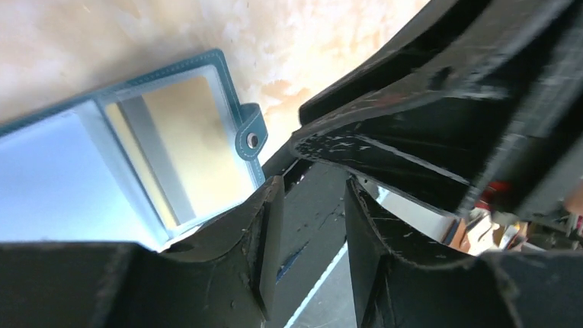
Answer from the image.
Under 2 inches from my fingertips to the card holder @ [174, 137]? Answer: no
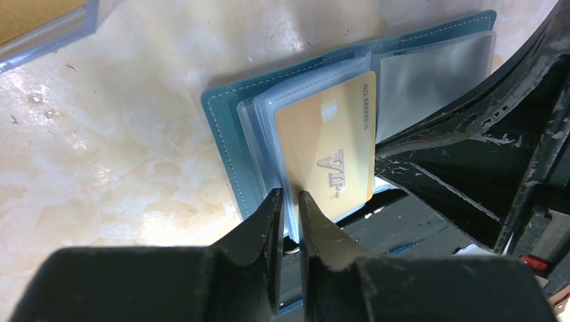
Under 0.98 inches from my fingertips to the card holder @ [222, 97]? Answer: no
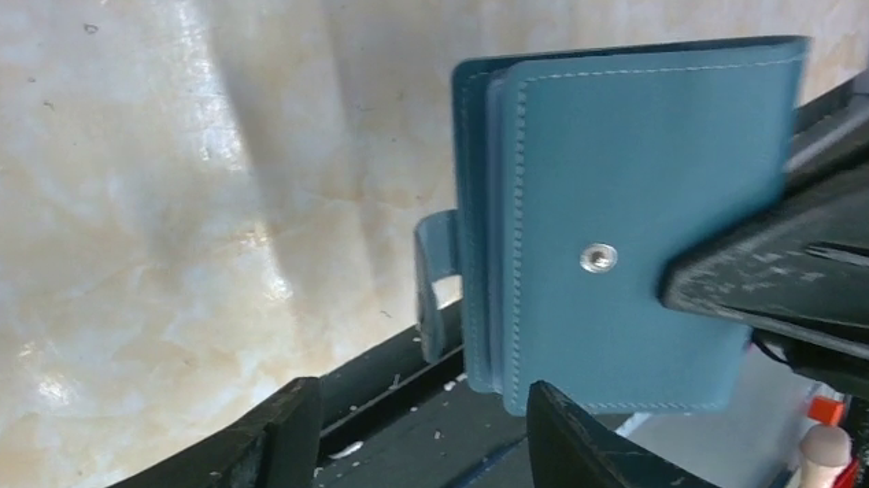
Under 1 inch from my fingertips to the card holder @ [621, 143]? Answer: no
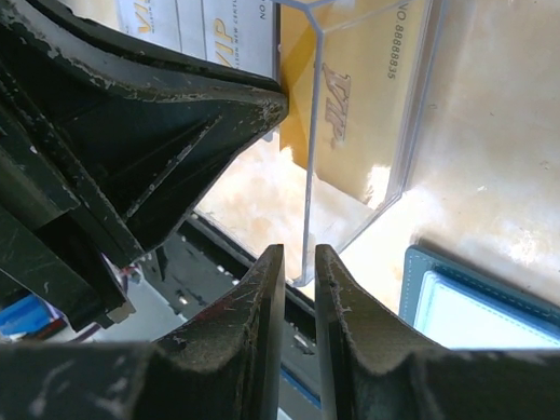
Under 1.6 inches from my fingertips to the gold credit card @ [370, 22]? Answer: no
